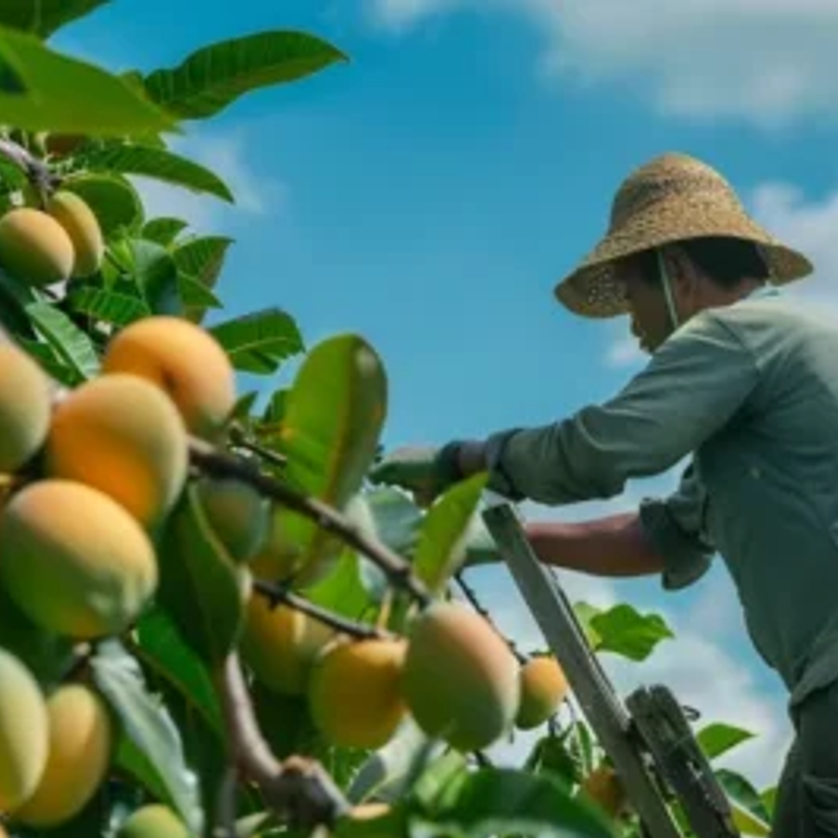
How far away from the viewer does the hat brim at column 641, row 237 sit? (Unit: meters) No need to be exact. Roughly 4.33 meters.
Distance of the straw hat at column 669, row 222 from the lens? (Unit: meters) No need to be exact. Roughly 4.34 meters.
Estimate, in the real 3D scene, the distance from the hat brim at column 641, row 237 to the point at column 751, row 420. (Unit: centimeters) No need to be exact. Roughly 39 centimeters.
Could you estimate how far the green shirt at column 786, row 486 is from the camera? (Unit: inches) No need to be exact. Roughly 157 inches.
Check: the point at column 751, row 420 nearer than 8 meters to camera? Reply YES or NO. YES.
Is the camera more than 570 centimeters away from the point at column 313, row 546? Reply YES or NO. NO.
